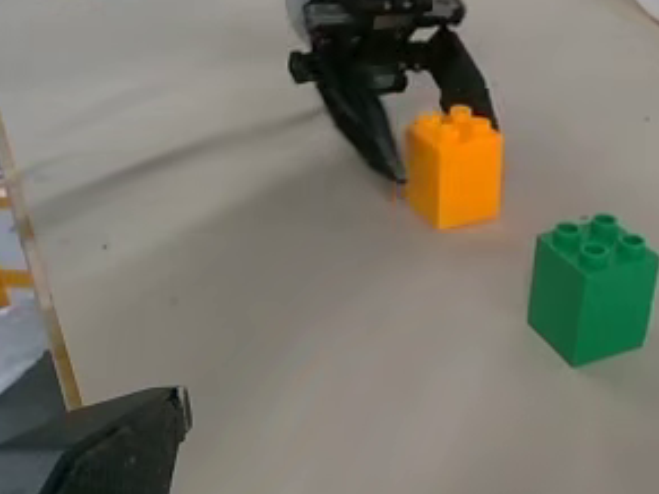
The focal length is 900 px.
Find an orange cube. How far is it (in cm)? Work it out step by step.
Pixel: (456, 150)
Opposite edges: (455, 107), (455, 225)
Apparent size = 225 − 107 = 118 px
Actual size ≈ 5.1 cm
Depth = focal length × actual size / apparent size = 900 × 5.1 / 118 = 38.9 cm
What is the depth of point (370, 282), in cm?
36.1
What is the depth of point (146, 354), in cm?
31.7
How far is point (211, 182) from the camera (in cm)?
42.4
